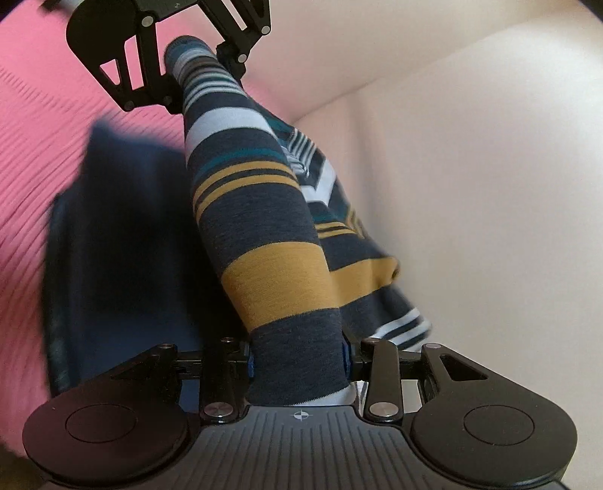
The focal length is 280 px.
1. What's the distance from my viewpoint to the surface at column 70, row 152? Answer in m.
Its depth is about 0.346 m.
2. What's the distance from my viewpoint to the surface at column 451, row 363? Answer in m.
Its depth is about 0.078 m.
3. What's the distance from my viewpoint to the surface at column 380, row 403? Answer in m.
Its depth is about 0.063 m.
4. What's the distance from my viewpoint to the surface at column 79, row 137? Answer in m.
Its depth is about 0.366 m.
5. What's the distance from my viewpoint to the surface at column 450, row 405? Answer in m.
Its depth is about 0.057 m.
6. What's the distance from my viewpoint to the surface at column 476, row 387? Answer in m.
Its depth is about 0.061 m.
